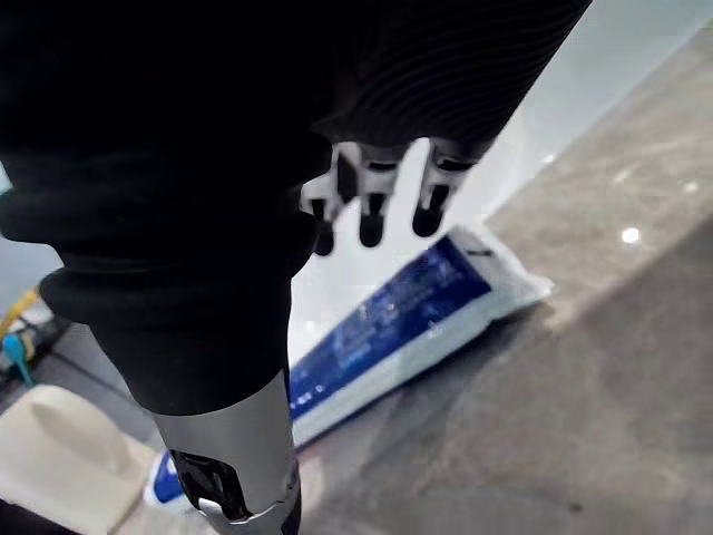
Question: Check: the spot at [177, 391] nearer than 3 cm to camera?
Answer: no

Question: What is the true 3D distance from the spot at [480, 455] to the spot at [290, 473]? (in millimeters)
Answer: ~64 mm

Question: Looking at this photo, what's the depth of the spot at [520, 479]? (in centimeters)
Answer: ~10.3 cm

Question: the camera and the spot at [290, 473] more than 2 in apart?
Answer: yes

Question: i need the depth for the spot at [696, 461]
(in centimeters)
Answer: ~8.6 cm

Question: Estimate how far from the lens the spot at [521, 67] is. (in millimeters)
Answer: ~72 mm

